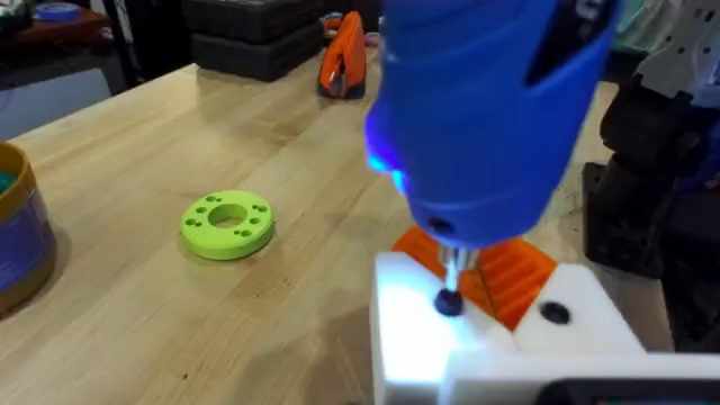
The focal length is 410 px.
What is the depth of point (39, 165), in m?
0.487
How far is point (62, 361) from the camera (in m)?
0.297
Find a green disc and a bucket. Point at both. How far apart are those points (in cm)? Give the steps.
Green disc: pixel (227, 223), depth ≈ 42.2 cm
Bucket: pixel (17, 237), depth ≈ 30.3 cm
Difference across the image ≈ 11.8 cm
Depth difference = 42.2 − 30.3 = 11.9 cm
Total distance = √(difference across the image² + depth difference²) = √(11.8² + 11.9²) = 16.8 cm
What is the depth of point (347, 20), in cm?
73.6
